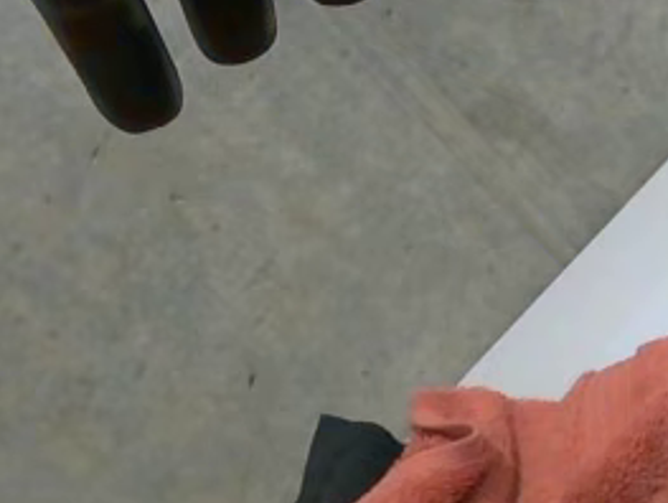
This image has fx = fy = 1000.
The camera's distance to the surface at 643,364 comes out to 325 mm.
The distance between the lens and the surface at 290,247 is 652 mm.
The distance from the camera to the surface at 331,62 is 658 mm.
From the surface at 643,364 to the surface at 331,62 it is 382 mm.
